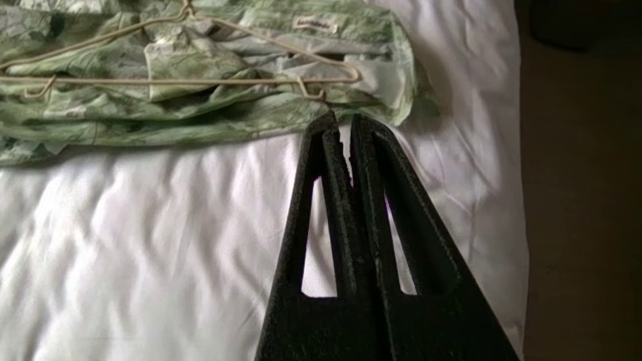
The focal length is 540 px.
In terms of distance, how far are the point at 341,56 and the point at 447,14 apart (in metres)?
0.170

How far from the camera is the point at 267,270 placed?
1.689 ft

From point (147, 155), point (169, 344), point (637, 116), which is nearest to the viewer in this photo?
point (169, 344)

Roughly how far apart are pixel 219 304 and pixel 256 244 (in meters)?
0.067

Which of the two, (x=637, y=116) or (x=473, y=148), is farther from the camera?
(x=637, y=116)

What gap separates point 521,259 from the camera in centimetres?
58.2

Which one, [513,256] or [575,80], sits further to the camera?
[575,80]

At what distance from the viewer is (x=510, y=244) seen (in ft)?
1.885

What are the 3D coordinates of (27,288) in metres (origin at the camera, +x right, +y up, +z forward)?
(-0.279, -0.102, 0.501)

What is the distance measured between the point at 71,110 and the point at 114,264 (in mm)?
173

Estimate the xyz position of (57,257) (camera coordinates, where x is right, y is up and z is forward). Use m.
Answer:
(-0.257, -0.075, 0.517)

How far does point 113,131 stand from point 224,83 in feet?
0.425

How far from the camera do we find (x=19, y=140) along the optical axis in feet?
1.819

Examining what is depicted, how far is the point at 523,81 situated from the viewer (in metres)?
1.499

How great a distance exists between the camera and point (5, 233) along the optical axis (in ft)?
1.722

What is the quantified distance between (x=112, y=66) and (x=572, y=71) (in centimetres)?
135.4

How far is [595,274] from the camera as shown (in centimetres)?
122.2

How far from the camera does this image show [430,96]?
61.8 centimetres

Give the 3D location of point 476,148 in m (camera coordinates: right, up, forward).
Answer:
(0.172, 0.036, 0.596)

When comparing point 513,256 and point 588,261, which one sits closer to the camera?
point 513,256

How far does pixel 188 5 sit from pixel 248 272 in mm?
358

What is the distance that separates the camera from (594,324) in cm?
116.5

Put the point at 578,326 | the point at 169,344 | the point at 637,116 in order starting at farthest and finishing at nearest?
the point at 637,116, the point at 578,326, the point at 169,344
